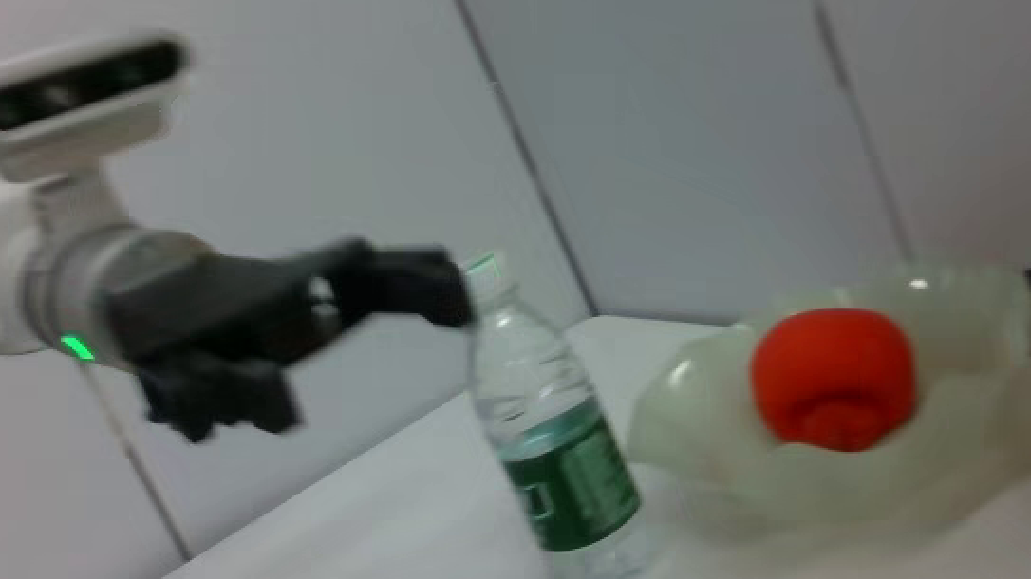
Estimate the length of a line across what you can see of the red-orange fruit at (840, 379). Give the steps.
Real span ≈ 8.4 cm
Edges: (750, 379), (916, 379)
Span in the image = 916 − 750 = 166 px
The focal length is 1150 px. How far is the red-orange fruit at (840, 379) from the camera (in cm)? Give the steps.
Distance = focal length × real span ÷ span in the image = 1150 × 8.4 ÷ 166 = 58.2 cm
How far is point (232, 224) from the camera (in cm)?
92.7
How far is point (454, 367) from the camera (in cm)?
101.8
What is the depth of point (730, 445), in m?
0.643
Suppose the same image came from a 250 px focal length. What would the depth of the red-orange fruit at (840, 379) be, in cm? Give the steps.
Distance = focal length × real span ÷ span in the image = 250 × 8.4 ÷ 166 = 12.7 cm
